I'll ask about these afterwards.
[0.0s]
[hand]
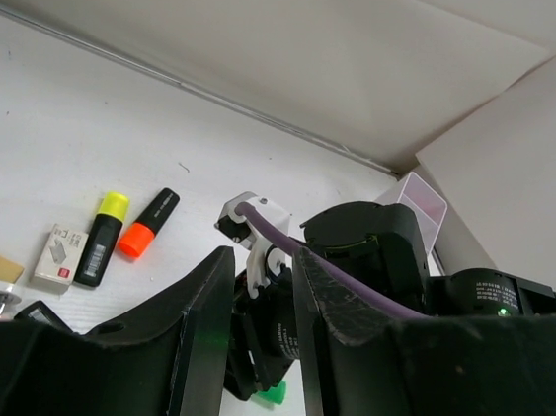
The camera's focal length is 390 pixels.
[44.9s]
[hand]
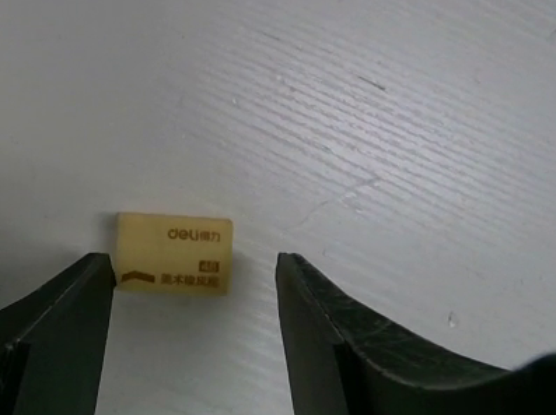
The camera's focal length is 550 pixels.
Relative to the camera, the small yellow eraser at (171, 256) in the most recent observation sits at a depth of 15.1 cm.
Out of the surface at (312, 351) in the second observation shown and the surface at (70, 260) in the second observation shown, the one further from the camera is the surface at (70, 260) in the second observation shown.
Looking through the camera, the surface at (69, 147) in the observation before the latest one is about 42.2 cm away.
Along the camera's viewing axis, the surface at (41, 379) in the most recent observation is 8.4 cm out.
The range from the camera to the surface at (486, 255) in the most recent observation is 19.1 cm.
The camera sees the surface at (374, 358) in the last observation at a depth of 7.7 cm.
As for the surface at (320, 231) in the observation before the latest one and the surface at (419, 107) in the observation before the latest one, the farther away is the surface at (419, 107) in the observation before the latest one.
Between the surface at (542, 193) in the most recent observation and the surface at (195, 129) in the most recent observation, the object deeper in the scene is the surface at (542, 193) in the most recent observation.
